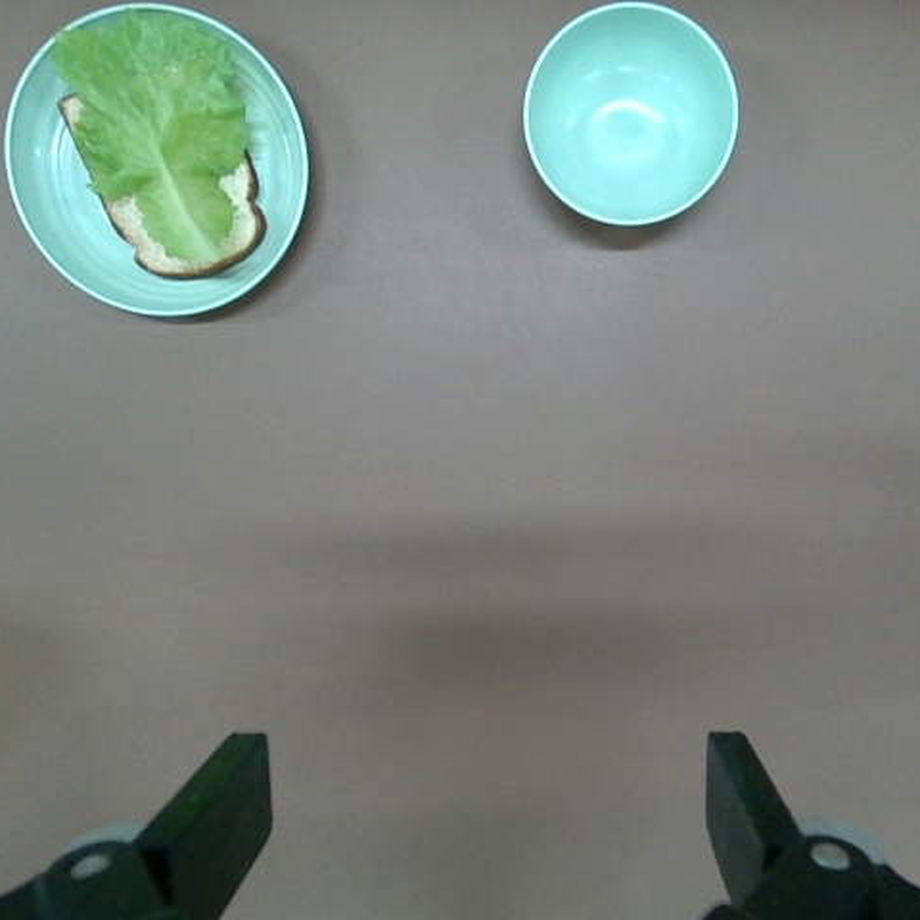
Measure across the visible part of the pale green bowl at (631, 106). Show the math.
True span ≈ 13.7 cm
Edge pixels: (524, 113), (736, 113)
Span in the image = 736 - 524 = 212 px
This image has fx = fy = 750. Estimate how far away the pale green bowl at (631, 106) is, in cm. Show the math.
Depth = focal length * true span / span in the image = 750 * 13.7 / 212 = 48.5 cm
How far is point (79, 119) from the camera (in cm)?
49.3
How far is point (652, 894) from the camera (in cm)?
59.6
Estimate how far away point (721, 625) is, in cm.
56.6
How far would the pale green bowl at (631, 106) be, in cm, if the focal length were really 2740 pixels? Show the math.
Depth = focal length * true span / span in the image = 2740 * 13.7 / 212 = 177.1 cm
